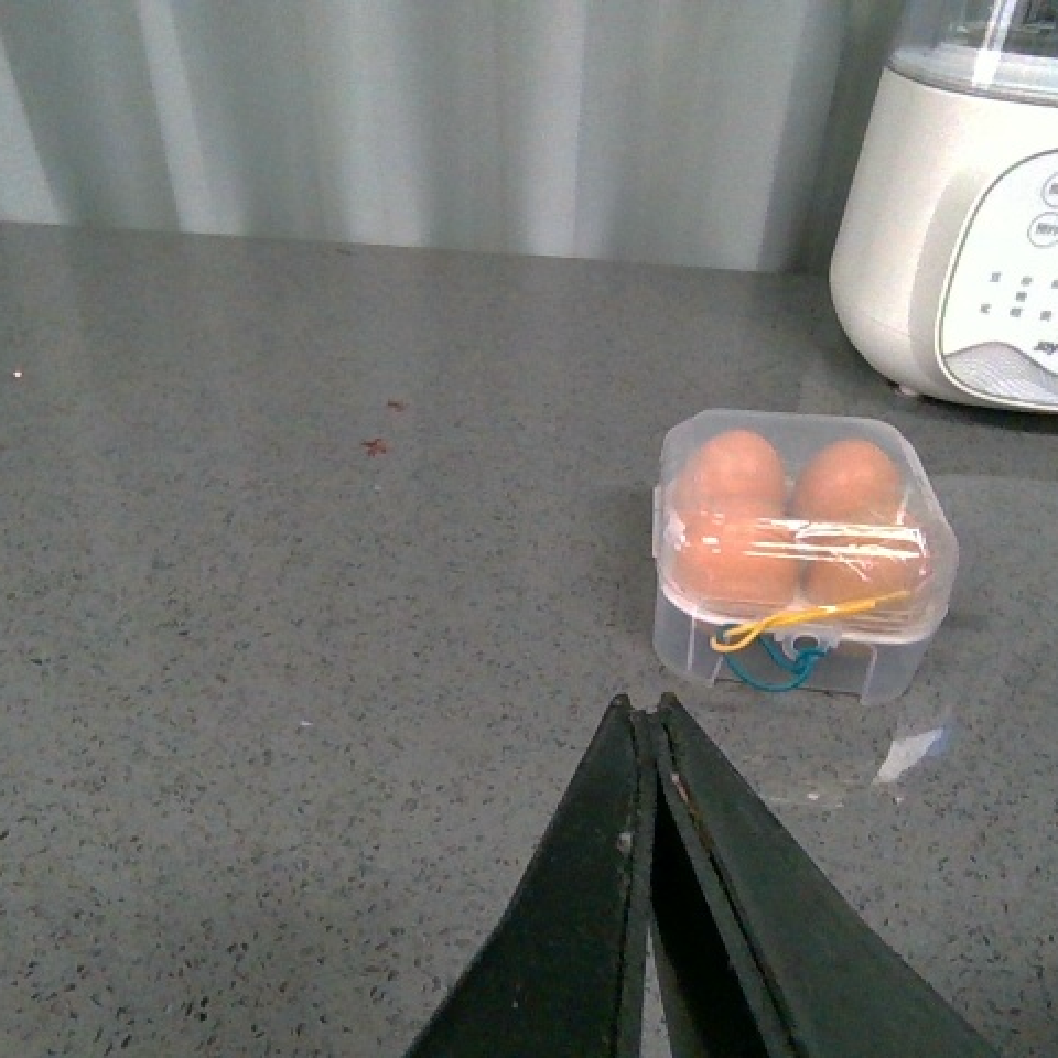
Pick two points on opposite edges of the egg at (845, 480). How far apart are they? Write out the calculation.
Real span ≈ 3.5 cm
Opposite edges: (799, 480), (900, 480)
Span in the image = 900 - 799 = 101 px
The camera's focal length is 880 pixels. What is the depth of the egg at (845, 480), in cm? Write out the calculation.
Depth = focal length * real span / span in the image = 880 * 3.5 / 101 = 30.5 cm
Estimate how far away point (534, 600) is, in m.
0.348
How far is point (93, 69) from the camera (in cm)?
66.1
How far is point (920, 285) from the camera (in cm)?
47.3
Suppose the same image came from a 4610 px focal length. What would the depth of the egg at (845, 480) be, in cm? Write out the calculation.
Depth = focal length * real span / span in the image = 4610 * 3.5 / 101 = 159.8 cm
